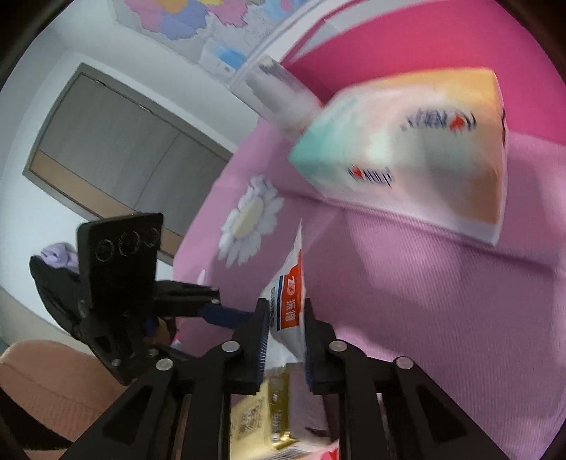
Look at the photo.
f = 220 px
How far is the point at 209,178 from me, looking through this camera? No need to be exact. 53 inches
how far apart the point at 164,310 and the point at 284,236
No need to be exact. 5 inches
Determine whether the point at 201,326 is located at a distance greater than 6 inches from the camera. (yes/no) yes
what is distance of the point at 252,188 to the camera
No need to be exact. 12 inches
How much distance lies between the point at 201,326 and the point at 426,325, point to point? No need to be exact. 10 inches
